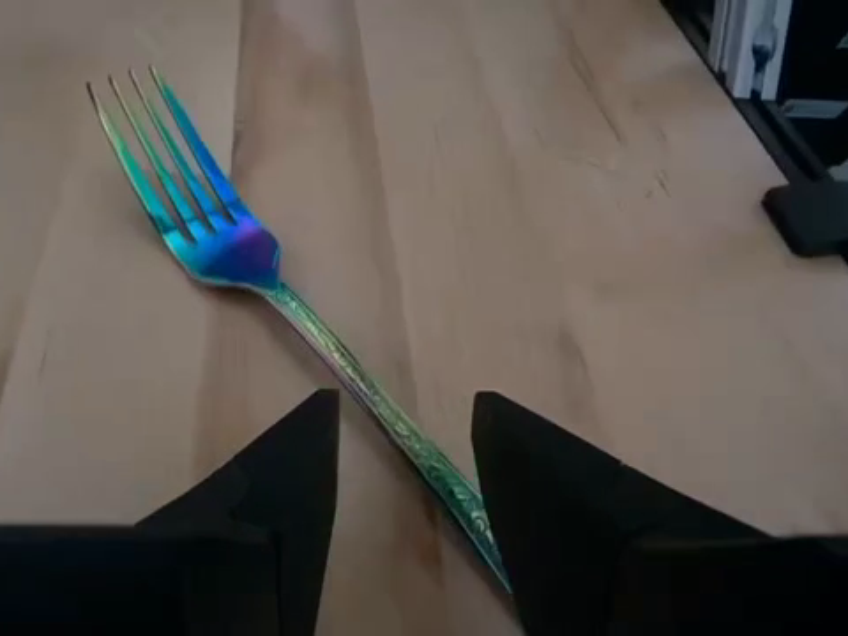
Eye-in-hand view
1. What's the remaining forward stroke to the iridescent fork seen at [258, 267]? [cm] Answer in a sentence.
For the fingertips to be even with the iridescent fork seen at [258, 267], the arm must advance 3.8cm.
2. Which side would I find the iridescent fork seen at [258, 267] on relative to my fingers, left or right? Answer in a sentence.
From the hand's current position, the iridescent fork seen at [258, 267] is to the left.
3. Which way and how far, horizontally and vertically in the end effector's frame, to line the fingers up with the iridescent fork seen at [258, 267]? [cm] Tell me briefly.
Go 3.6cm to the left and 2.1cm up.
